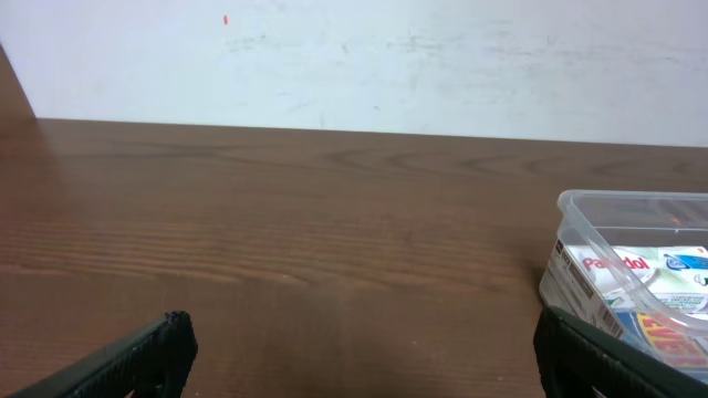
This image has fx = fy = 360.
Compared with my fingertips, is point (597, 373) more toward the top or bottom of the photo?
bottom
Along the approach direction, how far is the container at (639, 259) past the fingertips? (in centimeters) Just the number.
15.6
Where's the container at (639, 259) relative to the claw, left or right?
right
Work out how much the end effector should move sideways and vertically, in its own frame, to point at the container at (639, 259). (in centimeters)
right: 21.9 / down: 9.0
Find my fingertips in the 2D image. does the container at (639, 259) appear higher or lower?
higher
